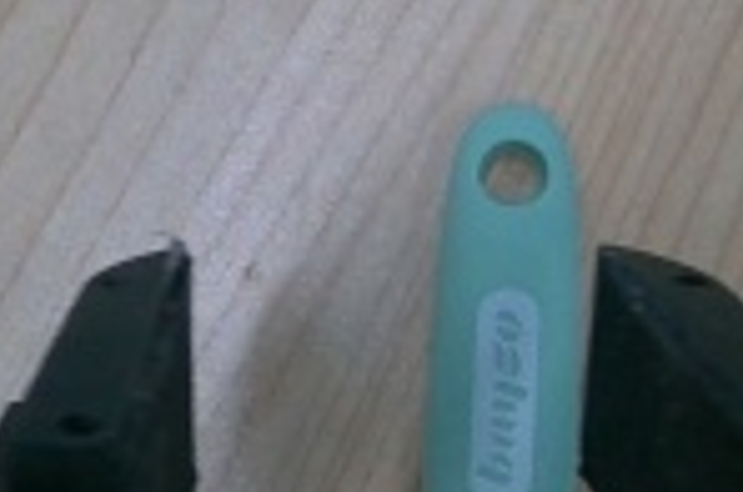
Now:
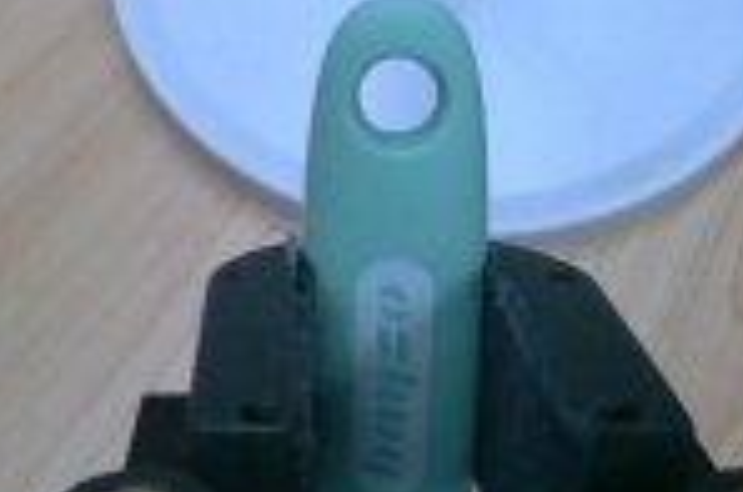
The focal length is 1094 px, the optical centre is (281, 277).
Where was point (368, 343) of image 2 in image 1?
moved
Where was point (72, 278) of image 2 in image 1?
out of view
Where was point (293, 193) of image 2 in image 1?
out of view
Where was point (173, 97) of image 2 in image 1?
out of view
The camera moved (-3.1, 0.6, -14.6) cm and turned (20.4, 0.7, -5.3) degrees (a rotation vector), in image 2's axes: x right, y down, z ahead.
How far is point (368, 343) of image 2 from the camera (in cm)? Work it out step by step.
Match in image 1: it moved, so can't triangulate
Depth by eye: about 10.3 cm
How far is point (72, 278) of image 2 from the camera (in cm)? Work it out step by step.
Match in image 1: out of view, so can't triangulate
Depth by eye: about 29.7 cm
